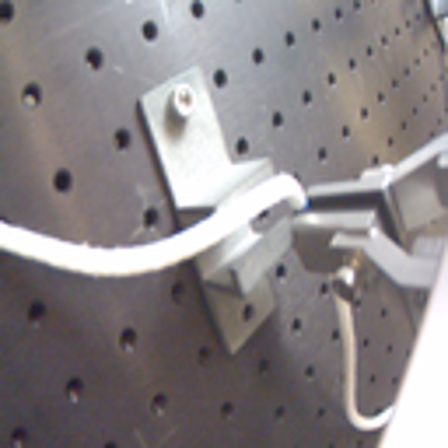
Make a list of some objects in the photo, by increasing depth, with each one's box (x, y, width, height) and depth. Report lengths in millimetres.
1. silver screw: [172, 84, 24, 38]; 137 mm
2. metal bracket: [140, 70, 150, 284]; 140 mm

